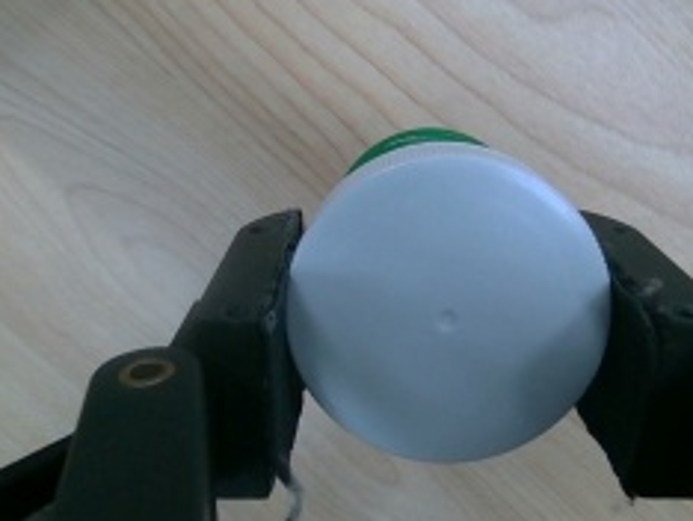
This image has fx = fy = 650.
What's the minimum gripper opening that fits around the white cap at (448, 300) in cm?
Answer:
Approx. 4.2 cm
